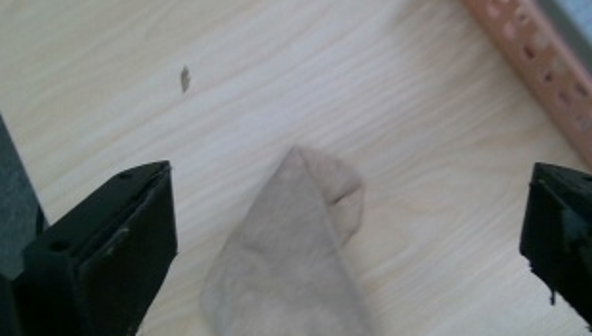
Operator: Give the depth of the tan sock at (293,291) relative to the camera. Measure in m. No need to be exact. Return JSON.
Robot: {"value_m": 0.23}
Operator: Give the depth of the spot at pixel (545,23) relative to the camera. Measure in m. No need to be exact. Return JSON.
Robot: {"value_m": 0.18}
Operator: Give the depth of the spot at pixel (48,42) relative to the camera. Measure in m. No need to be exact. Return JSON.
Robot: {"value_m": 0.27}
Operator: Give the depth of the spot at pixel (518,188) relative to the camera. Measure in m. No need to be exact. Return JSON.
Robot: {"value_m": 0.22}
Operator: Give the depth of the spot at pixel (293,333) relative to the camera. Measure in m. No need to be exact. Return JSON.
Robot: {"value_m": 0.22}
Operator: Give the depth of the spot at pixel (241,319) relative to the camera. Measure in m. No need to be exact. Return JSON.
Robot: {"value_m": 0.23}
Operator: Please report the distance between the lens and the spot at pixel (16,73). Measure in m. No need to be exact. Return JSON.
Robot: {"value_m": 0.27}
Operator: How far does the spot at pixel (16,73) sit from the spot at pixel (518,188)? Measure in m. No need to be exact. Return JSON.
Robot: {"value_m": 0.31}
